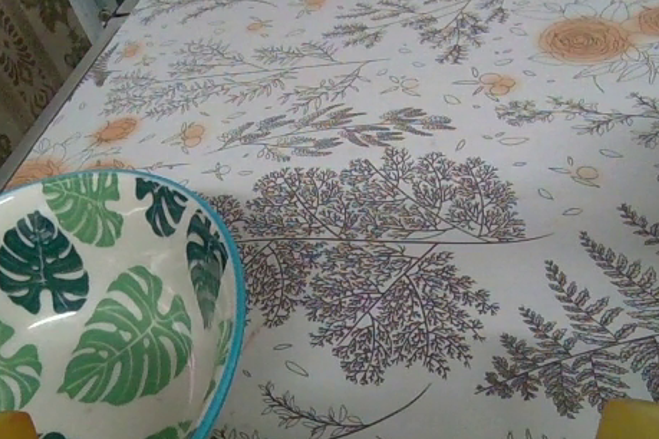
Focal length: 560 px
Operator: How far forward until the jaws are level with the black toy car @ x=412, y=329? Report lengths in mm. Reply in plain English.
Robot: I can't see the black toy car here.
